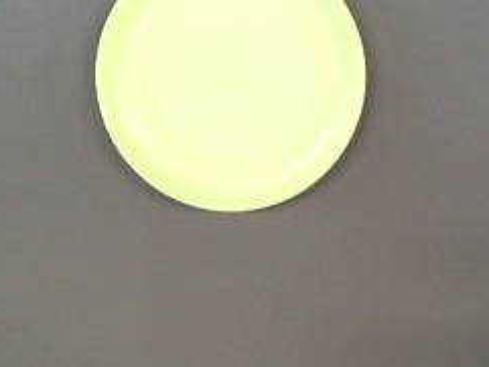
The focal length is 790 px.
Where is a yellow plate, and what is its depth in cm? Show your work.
Position in the image: (230, 53)
Edge pixels: (96, 75), (364, 75)
Apparent span = 364 - 96 = 268 px
Actual span ≈ 18.3 cm
Distance = focal length × actual span / apparent span = 790 × 18.3 / 268 = 53.9 cm
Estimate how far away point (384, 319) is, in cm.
57.5
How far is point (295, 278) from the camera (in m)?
0.57
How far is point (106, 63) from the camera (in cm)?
53.8
